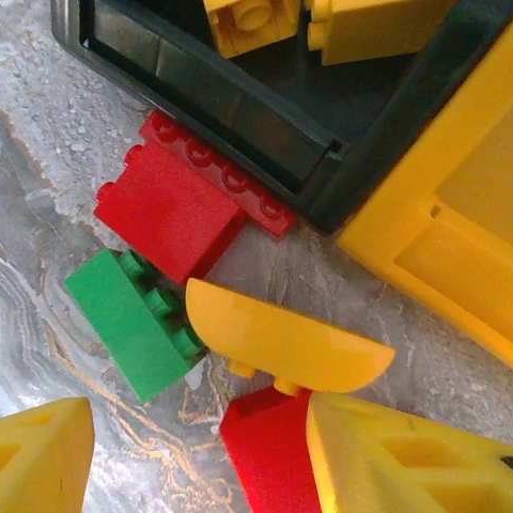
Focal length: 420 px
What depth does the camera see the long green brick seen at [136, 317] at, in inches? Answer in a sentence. Measured from the camera, the long green brick seen at [136, 317] is 5.2 in away.
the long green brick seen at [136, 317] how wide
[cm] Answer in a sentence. The real-world width of the long green brick seen at [136, 317] is close to 2.7 cm.
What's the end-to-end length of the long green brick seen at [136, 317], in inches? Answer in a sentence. The estimated length of the long green brick seen at [136, 317] is 1.9 in.
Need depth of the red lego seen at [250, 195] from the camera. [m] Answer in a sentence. The estimated depth of the red lego seen at [250, 195] from the camera is 0.142 m.
